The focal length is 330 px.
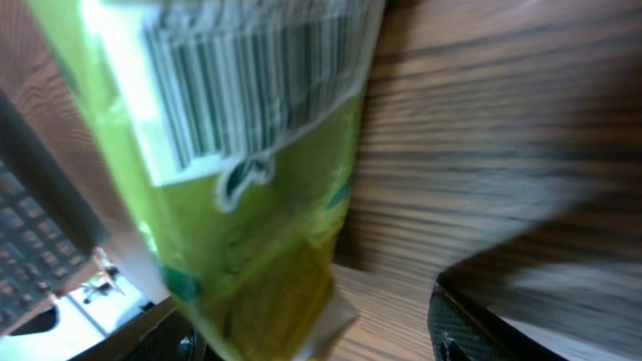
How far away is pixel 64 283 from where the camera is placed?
1.438ft

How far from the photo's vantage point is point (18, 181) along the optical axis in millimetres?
402

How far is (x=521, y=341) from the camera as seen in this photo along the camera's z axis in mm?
61

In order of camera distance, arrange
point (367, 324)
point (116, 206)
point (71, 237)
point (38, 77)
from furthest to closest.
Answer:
point (71, 237) > point (116, 206) > point (38, 77) > point (367, 324)

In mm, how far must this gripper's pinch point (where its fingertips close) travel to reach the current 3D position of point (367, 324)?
53

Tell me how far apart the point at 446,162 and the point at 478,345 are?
39 millimetres

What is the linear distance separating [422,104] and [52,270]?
535 millimetres

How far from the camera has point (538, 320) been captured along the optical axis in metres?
0.080

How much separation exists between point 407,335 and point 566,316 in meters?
0.059

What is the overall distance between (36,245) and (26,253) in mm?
13

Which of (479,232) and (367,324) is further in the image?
(367,324)

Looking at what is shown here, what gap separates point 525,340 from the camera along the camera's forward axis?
61 millimetres

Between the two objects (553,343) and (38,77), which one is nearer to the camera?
(553,343)

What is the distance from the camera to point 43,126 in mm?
330

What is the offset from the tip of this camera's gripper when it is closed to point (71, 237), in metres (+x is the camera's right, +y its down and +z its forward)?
(-0.343, 0.046, 0.354)

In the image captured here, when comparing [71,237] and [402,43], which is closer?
[402,43]

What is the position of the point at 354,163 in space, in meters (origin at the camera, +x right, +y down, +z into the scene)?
(0.010, -0.004, 0.091)

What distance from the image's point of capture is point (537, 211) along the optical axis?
0.066m

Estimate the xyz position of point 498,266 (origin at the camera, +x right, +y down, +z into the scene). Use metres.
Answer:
(0.044, 0.021, 0.079)

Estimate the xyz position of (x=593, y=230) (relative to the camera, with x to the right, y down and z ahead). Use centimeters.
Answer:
(5.2, 1.0, 6.1)

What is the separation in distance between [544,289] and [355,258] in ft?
0.183

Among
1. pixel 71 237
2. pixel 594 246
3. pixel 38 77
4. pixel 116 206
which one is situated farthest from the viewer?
pixel 71 237

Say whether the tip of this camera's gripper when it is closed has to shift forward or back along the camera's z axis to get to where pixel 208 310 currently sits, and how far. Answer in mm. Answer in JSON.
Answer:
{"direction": "back", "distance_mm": 30}

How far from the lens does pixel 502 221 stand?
72 millimetres

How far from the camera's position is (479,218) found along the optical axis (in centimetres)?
7.5

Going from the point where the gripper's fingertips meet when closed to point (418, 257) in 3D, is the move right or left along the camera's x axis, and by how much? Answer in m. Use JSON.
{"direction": "right", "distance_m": 0.029}
